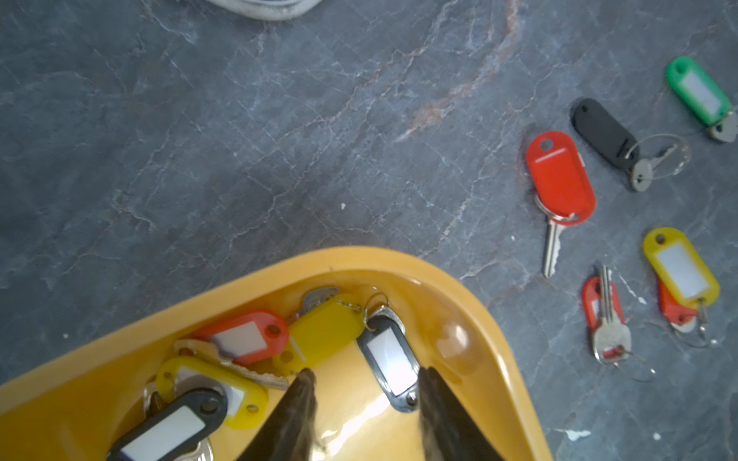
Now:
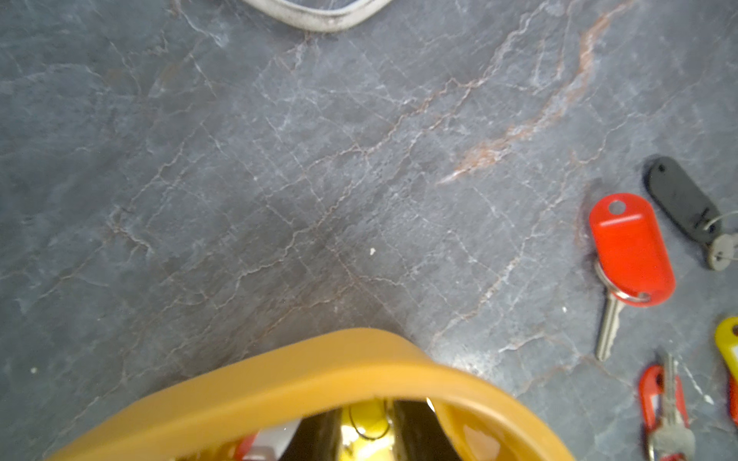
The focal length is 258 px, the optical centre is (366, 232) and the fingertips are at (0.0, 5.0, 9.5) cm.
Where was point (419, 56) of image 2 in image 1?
[365, 33]
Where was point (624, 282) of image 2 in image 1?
[556, 206]
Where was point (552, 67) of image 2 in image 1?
[483, 31]
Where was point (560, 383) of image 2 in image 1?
[515, 300]
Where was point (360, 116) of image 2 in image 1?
[320, 91]
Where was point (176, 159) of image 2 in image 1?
[164, 144]
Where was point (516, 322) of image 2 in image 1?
[472, 252]
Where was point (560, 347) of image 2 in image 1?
[512, 270]
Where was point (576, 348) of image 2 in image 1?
[526, 269]
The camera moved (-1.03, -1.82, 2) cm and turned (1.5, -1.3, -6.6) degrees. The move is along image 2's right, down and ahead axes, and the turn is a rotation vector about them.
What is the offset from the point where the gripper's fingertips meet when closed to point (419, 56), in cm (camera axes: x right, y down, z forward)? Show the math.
Same point in image 1: (365, 33)
Lens distortion: small
With the camera's turn undone = (365, 33) rotated by (-1.5, 1.3, 6.6) degrees = (393, 45)
Disparity in x = 393 - 419 = -26 px
Pixels from centre = 393 - 366 = 27 px
Depth = (focal length * move right - pixels from centre * move ahead) / disparity = (258 * (-1.03) - 27 * 2) / (-26) = (-265.74 - 54) / (-26) = -319.74 / (-26) = 12.3 cm
Right of the camera ≈ 2.5 cm
Down from the camera ≈ -7.8 cm
Offset = (right, down, depth) - fingertips = (2.5, -7.8, 12.3) - (0.0, 5.0, 9.5) = (2.5, -12.8, 2.8) cm
Between the fingers? no
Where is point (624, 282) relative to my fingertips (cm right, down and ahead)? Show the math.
Same point in image 1: (556, 206)
Lens distortion: small
With the camera's turn undone = (556, 206) rotated by (-1.5, 1.3, 6.6) degrees = (566, 235)
Disparity in x = 566 - 624 = -58 px
Pixels from centre = 566 - 366 = 200 px
Depth = (focal length * move right - pixels from centre * move ahead) / disparity = (258 * (-1.03) - 200 * 2) / (-58) = (-265.74 - 400) / (-58) = -665.74 / (-58) = 11.5 cm
Right of the camera = (x - centre x) * depth / focal length = (624 - 366) * 11.5 / 258 = 11.5 cm
Down from the camera = (y - centre y) * depth / focal length = (282 - 232) * 11.5 / 258 = 2.2 cm
Offset = (right, down, depth) - fingertips = (11.5, 2.2, 11.5) - (0.0, 5.0, 9.5) = (11.5, -2.8, 2.0) cm
Between the fingers? no
